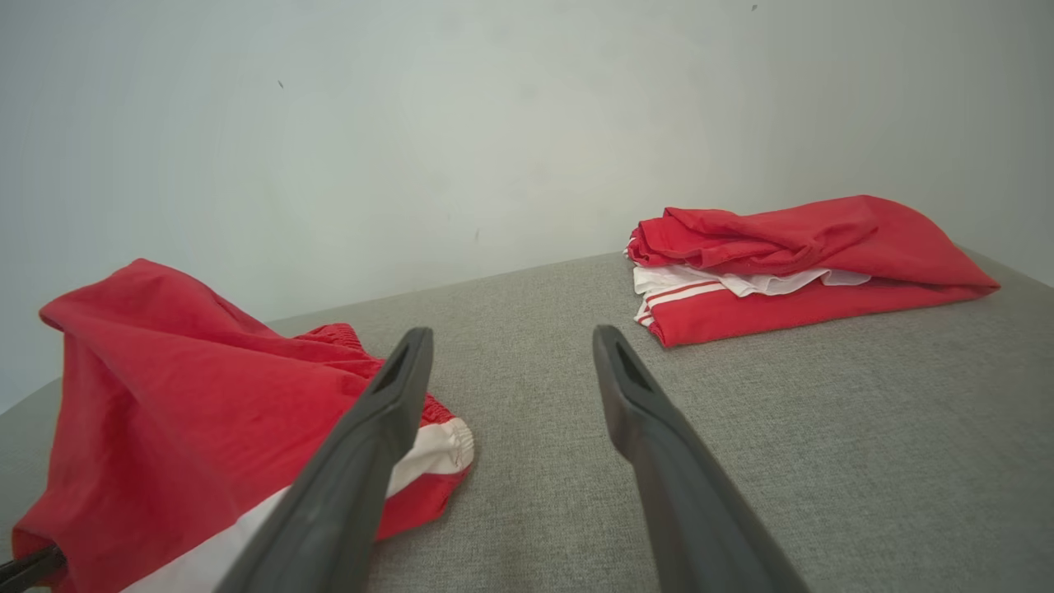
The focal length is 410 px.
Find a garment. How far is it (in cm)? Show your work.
Position in the image: (858, 237)
Opposite edges: (635, 282), (947, 238)
Apparent size = sqrt((947 - 635)**2 + (282 - 238)**2) = 315 px
Real size ~ 21.6 cm
Distance from the camera = focal length * real size / apparent size = 410 * 21.6 / 315 = 28.1 cm
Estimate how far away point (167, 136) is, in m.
0.514
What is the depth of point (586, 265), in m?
0.407
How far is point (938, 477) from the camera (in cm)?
16.0
